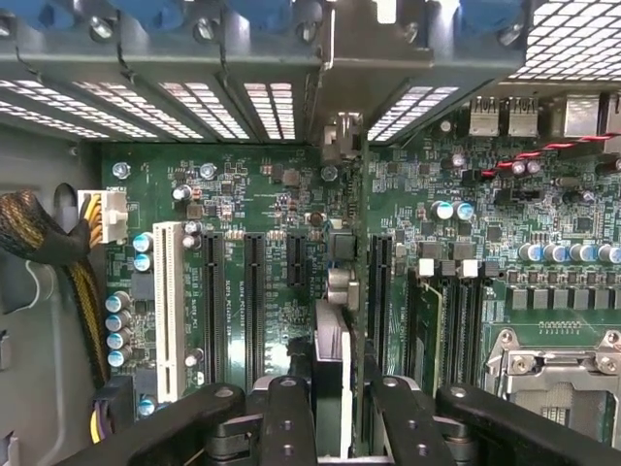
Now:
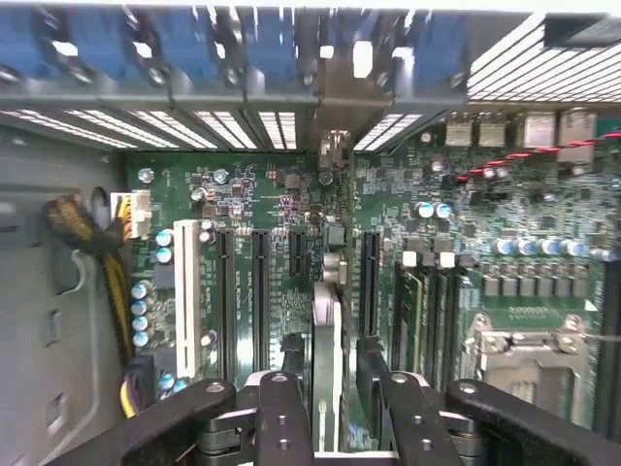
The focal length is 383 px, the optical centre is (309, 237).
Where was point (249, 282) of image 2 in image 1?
[241, 292]
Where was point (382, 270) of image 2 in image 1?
[394, 279]
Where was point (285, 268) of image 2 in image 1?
[282, 277]
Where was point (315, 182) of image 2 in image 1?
[317, 178]
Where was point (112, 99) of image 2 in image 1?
[39, 59]
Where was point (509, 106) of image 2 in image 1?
[548, 87]
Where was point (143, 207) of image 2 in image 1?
[116, 207]
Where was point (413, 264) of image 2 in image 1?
[430, 273]
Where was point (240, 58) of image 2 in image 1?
[214, 0]
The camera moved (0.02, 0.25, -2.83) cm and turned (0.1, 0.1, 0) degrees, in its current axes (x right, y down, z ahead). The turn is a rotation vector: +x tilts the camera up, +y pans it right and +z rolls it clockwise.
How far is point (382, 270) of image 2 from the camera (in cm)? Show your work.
Match in image 1: (394, 279)
Lens distortion: small
Corrected for the turn = (394, 279) rotated by (-0.1, -0.1, 0) degrees = (393, 280)
Shift in x = 393 - 382 = 11 px
Pixels from centre = 393 - 309 = 84 px
Depth = (focal length · move right - pixels from centre · move ahead) / shift = (383 · 0.02 - 84 · (-2.83)) / 11 = (7.66 - (-237.72)) / 11 = 245.38 / 11 = 22.3 cm
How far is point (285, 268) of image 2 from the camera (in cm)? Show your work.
Match in image 1: (282, 277)
Lens distortion: small
Corrected for the turn = (282, 277) rotated by (-0.1, -0.1, 0) degrees = (281, 278)
Shift in y = 278 - 268 = 10 px
Pixels from centre = 278 - 237 = 41 px
Depth = (focal length · move down - pixels from centre · move ahead) / shift = (383 · 0.25 - 41 · (-2.83)) / 10 = (95.75 - (-116.03)) / 10 = 211.78 / 10 = 21.2 cm
